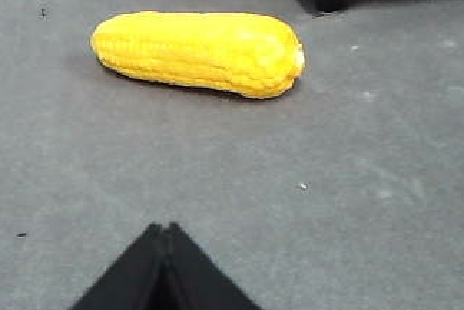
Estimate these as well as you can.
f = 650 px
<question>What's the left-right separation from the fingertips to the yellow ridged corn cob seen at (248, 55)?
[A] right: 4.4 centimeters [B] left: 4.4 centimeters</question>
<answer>[A] right: 4.4 centimeters</answer>
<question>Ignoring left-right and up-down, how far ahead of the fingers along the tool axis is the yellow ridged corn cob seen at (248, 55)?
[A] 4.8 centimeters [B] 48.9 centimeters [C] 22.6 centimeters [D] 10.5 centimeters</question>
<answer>[C] 22.6 centimeters</answer>
